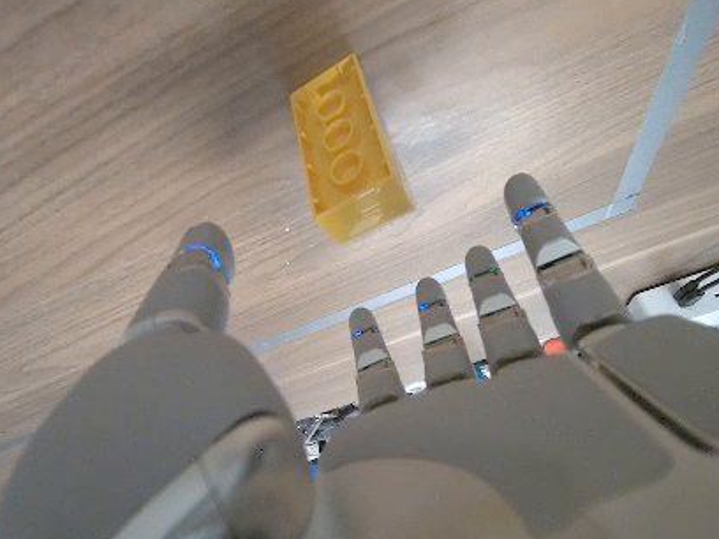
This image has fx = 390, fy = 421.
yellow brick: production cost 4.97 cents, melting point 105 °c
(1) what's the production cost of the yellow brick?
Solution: 4.97 cents
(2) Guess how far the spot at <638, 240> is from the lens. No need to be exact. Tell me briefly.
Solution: Maybe 362 millimeters.
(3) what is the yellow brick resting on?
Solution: the yellow brick is on a wood-grain surface.
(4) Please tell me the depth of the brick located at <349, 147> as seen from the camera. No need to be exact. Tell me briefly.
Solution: 146 millimeters, roughly.
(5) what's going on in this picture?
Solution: a grey robotic hand with its fingers spread is reaching towards a yellow toy brick on a wood-grain surface.
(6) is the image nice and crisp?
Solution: no, it's a bit soft and blurry
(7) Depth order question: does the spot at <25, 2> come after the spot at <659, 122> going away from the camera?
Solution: no
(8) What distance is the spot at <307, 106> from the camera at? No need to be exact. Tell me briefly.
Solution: Close to 164 millimeters.
